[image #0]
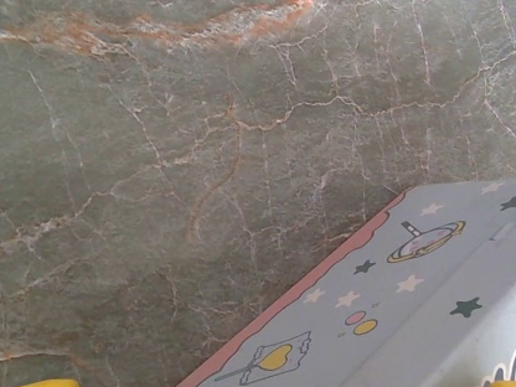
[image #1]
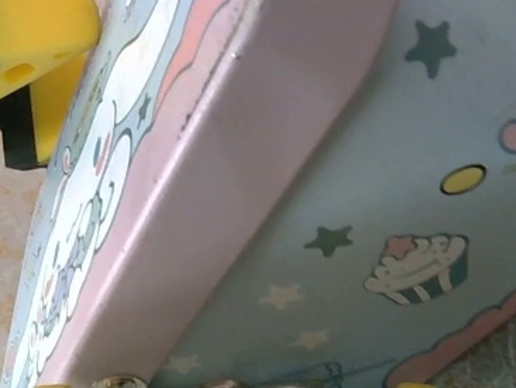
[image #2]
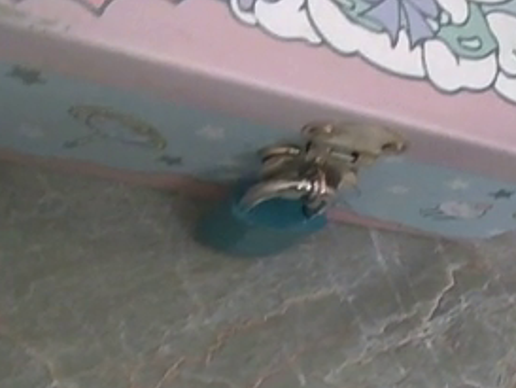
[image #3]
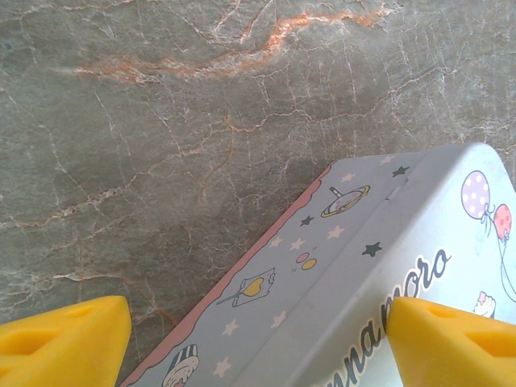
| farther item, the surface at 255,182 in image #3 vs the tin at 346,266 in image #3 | the surface at 255,182 in image #3 |
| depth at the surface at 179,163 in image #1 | 3 in |
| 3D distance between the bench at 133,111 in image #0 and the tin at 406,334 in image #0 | 4 in |
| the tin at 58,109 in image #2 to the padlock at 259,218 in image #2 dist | 2 in |
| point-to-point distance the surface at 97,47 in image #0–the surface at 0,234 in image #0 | 2 in |
